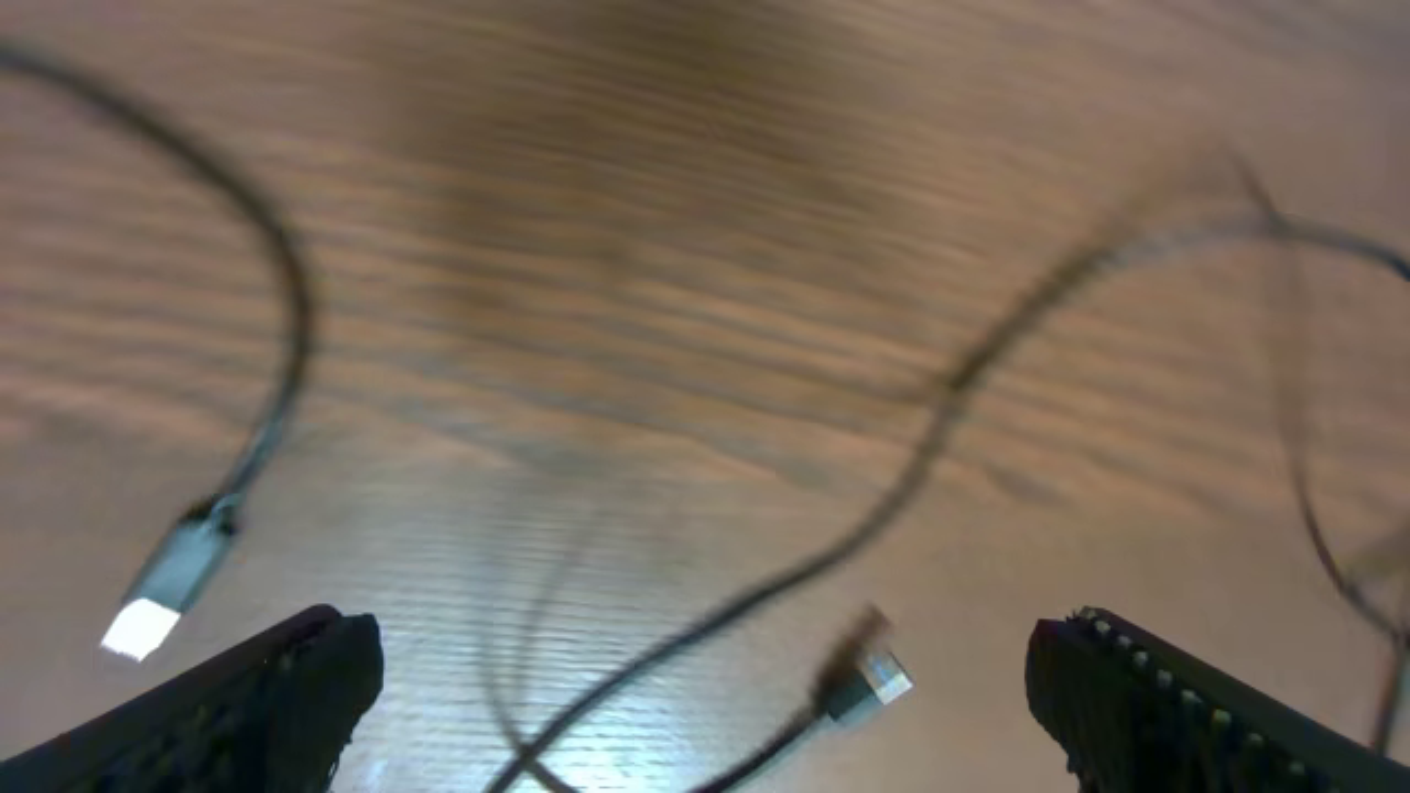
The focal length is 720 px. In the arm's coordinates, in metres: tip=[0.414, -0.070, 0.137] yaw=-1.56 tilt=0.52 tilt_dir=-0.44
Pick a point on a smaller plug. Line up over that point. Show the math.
Smaller plug: pixel (179, 569)
Spot straight below the gripper: (600, 503)
Gap right in the image ≈ -0.121 m
Gap up in the image ≈ -0.016 m
Image right, in the arm's axes = (cos(yaw), sin(yaw)) = (cos(-1.56), sin(-1.56)) = (0.011, -1.000)
Image up, in the arm's axes = (-sin(yaw), cos(yaw)) = (1.000, 0.011)
Move = gap right × image right + gap up × image up = -0.121 × (0.011, -1.000) + (-0.016) × (1.000, 0.011) = (-0.017, 0.121) m
Goal = tip + move = (0.414, -0.070) + (-0.017, 0.121) = (0.397, 0.051) m
Distance to move = √((-0.017)² + 0.121²) = 0.122 m
Lined up before the move (within 0.02 m)? 0.122 ≥ 0.02, so no
